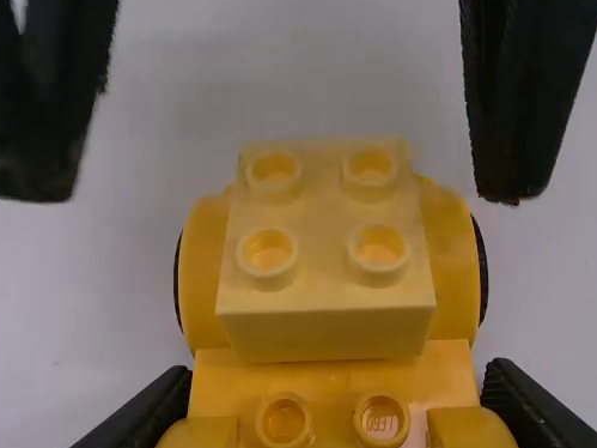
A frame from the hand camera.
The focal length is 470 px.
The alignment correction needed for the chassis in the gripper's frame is 0.2 cm left and 1.6 cm up.
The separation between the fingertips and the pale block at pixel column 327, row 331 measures 3.0 cm.
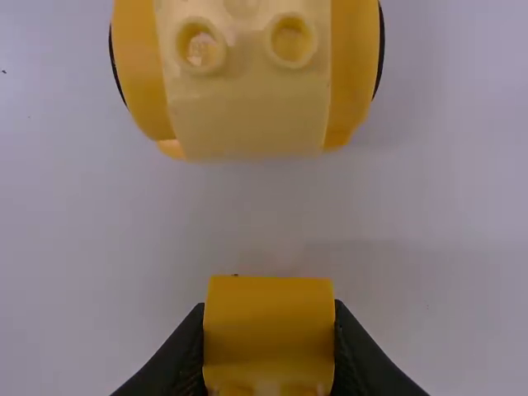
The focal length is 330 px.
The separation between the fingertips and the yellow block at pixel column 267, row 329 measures 1.5 cm.
